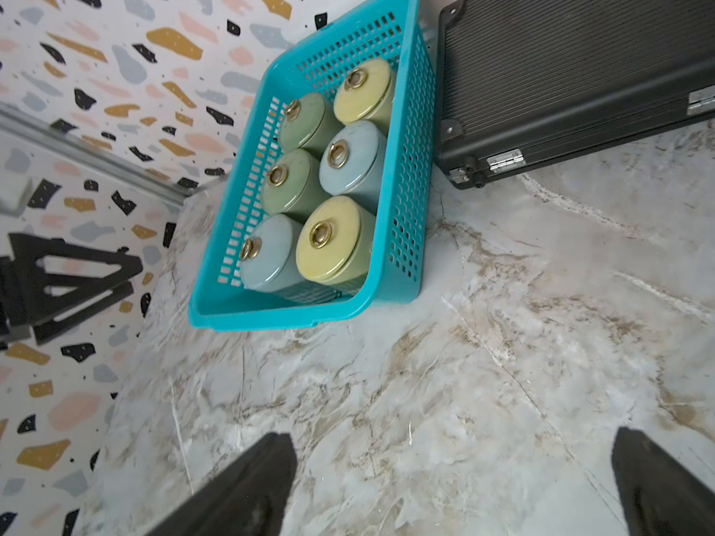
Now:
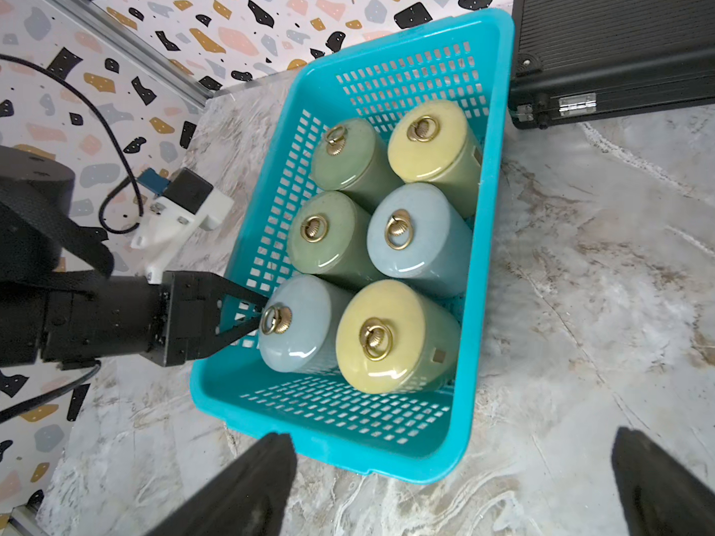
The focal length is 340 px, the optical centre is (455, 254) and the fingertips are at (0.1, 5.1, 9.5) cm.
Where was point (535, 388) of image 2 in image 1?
[505, 472]
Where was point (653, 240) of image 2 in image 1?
[603, 289]
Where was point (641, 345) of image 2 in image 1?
[606, 410]
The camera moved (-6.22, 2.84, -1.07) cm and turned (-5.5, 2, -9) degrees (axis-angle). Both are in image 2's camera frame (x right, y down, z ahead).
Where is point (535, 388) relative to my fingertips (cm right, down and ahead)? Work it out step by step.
In image 1: (505, 472)
Lens distortion: small
Without the rotation = (505, 472) rotated by (5.5, -2, 9) degrees = (460, 432)
Parallax in x = 460 - 535 = -75 px
Pixels from centre = 460 - 455 = 5 px
Depth = (focal length * move right - pixels from centre * move ahead) / parallax = (340 * (-6.22) - 5 * (-1.07)) / (-75) = (-2114.8 - (-5.35)) / (-75) = -2109.45 / (-75) = 28.1 cm
Right of the camera ~ 6.7 cm
Down from the camera ~ 10.3 cm
Offset = (right, down, depth) - fingertips = (6.7, 10.3, 28.1) - (0.1, 5.1, 9.5) = (6.6, 5.2, 18.6) cm
If I closed now, would that point be between the fingertips? no
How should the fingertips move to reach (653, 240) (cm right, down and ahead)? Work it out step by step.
In image 1: (603, 289)
Lens distortion: small
Without the rotation = (603, 289) rotated by (5.5, -2, 9) degrees = (583, 277)
Parallax in x = 583 - 653 = -70 px
Pixels from centre = 583 - 455 = 128 px
Depth = (focal length * move right - pixels from centre * move ahead) / parallax = (340 * (-6.22) - 128 * (-1.07)) / (-70) = (-2114.8 - (-136.96)) / (-70) = -1977.84 / (-70) = 28.3 cm
Right of the camera = (x - centre x) * depth / focal length = (653 - 455) * 28.3 / 340 = 16.5 cm
Down from the camera = (y - centre y) * depth / focal length = (240 - 254) * 28.3 / 340 = -1.2 cm
Offset = (right, down, depth) - fingertips = (16.5, -1.2, 28.3) - (0.1, 5.1, 9.5) = (16.4, -6.3, 18.8) cm
If I closed now, would that point be between the fingertips? no
